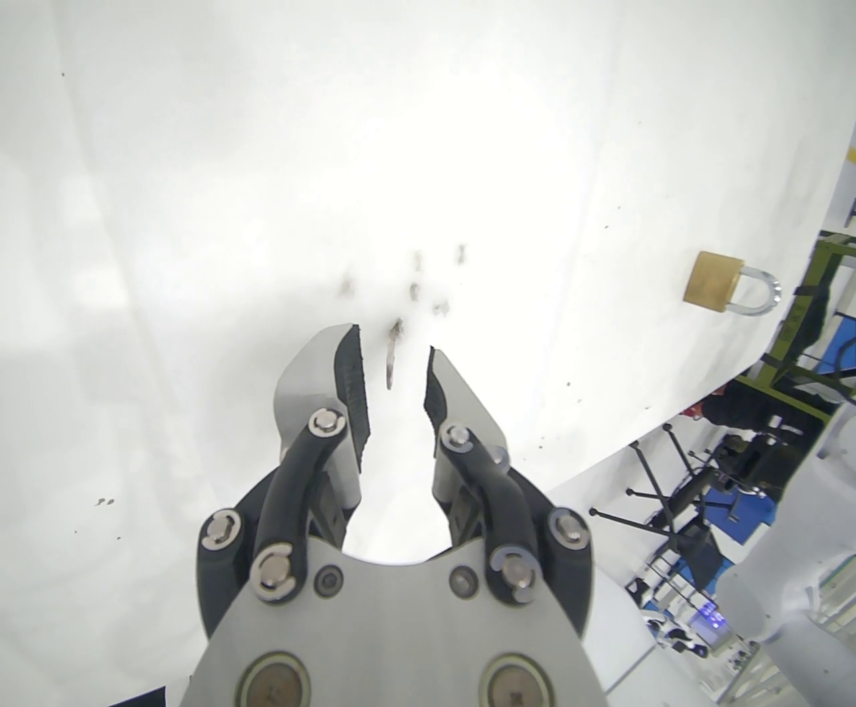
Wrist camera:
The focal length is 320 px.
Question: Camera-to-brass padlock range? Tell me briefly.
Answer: I'd estimate 0.251 metres.

